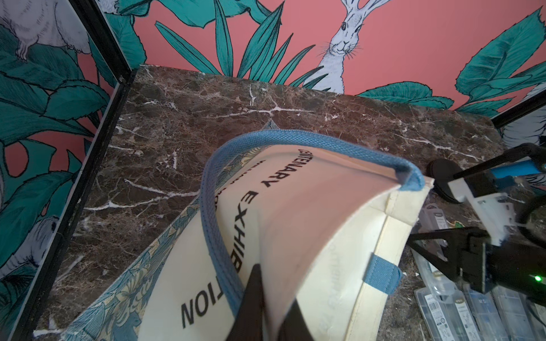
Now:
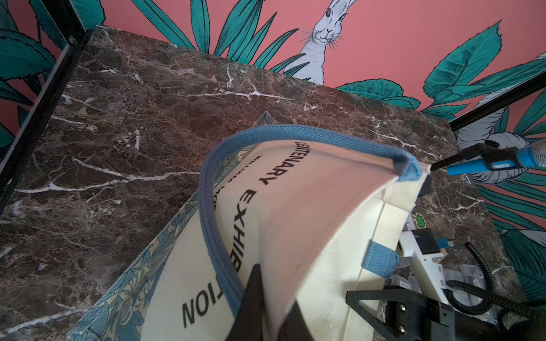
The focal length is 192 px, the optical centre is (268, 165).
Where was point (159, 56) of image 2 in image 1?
[191, 84]
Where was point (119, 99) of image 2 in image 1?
[159, 125]
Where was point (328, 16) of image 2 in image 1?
[343, 29]
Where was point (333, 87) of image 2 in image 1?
[355, 95]
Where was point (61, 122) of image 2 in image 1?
[115, 150]
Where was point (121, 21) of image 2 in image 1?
[159, 59]
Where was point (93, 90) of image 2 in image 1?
[139, 120]
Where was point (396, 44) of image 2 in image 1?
[419, 46]
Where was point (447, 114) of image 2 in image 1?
[488, 111]
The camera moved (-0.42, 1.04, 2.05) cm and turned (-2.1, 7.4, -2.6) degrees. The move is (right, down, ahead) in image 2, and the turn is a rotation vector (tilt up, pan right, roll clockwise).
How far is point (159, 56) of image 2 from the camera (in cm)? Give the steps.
In image 1: (191, 84)
Lens distortion: small, but non-square pixels can throw off triangulation
Depth ≈ 43.4 cm
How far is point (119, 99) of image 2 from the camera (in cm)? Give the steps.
In image 1: (159, 125)
Lens distortion: small
Corrected for the turn = (159, 125) rotated by (2.1, -7.4, 2.6) degrees = (125, 108)
Parallax in y = 108 - 99 = 9 px, too small to triangulate
Depth ≈ 37.0 cm
